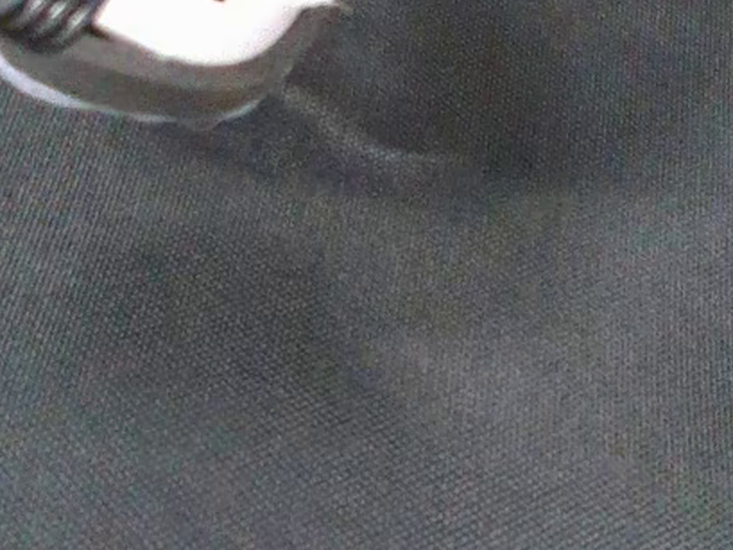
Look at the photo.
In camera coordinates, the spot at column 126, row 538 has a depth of 0.119 metres.
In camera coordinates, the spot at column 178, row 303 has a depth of 0.133 metres.
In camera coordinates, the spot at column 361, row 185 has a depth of 0.144 metres.
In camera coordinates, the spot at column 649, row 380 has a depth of 0.136 metres.
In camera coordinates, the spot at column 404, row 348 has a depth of 0.134 metres.
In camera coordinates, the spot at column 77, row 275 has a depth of 0.133 metres.
